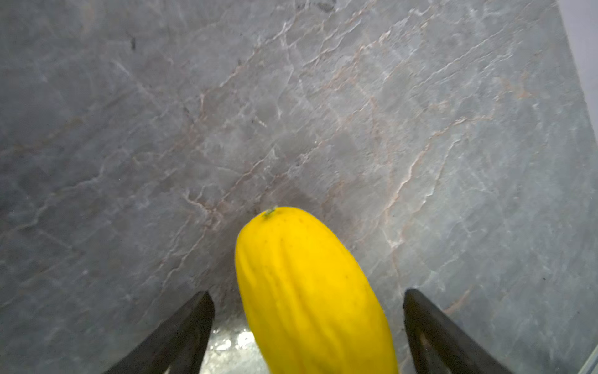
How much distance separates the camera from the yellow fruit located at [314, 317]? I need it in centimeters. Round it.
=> 7
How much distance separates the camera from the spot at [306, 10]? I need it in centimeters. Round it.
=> 13
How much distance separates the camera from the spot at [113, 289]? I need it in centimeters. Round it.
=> 10
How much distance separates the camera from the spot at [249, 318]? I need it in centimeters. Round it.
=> 8
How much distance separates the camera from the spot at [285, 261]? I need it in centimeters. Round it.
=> 8
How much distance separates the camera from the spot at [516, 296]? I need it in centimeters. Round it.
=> 17
